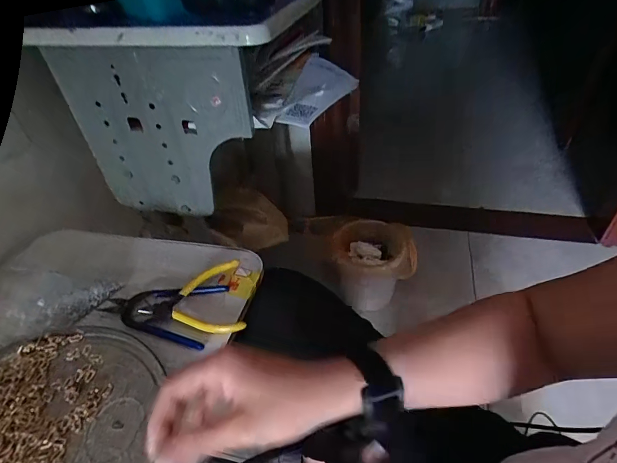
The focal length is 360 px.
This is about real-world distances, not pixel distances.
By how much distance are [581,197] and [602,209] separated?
123mm

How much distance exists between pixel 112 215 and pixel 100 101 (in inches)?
8.52

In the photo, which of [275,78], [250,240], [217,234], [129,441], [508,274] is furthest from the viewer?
[508,274]

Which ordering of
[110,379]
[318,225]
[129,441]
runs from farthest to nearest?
[318,225] > [110,379] > [129,441]

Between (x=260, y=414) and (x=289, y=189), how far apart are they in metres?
1.10

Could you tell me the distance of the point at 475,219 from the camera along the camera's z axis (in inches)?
59.08

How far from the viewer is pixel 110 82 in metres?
0.51

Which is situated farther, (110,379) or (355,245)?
(355,245)

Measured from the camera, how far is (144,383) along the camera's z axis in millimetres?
363

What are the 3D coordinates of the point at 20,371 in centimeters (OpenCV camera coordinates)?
(-29.9, 14.6, 37.8)

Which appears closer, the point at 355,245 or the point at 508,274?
the point at 355,245

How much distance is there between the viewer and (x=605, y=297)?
0.918ft

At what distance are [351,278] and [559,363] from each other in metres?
0.65

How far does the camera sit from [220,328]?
40.7 cm

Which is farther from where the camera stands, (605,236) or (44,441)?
(605,236)

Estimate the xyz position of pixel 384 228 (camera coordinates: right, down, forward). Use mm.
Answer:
(224, -9, 1079)

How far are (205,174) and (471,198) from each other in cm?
114.0

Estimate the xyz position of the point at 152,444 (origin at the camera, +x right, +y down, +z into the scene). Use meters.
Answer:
(-0.100, 0.137, 0.234)

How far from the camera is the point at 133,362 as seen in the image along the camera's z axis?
0.38 meters

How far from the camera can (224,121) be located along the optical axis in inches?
20.37

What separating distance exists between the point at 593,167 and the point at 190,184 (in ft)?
4.95

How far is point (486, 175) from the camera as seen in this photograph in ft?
4.38

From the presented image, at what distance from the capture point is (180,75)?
48.6 cm
